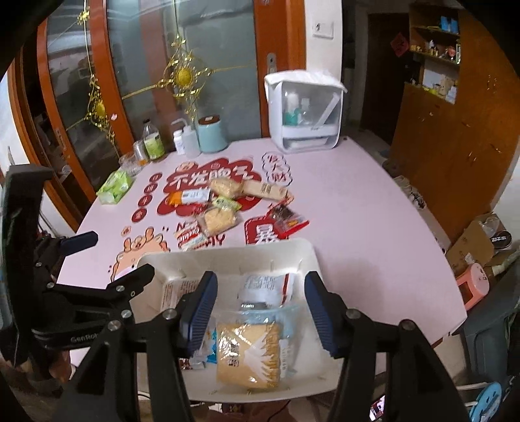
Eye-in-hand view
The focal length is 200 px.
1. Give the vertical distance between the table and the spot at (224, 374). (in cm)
2.5
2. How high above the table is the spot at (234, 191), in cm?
2.8
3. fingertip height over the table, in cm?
22.3
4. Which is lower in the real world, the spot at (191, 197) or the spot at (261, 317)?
spot at (191, 197)
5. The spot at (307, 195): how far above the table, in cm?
0.0
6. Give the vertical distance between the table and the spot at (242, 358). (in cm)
4.7
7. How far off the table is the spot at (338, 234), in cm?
0.0
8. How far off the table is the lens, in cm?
34.3
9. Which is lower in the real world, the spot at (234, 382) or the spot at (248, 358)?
spot at (234, 382)
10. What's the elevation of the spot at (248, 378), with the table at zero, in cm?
4.2
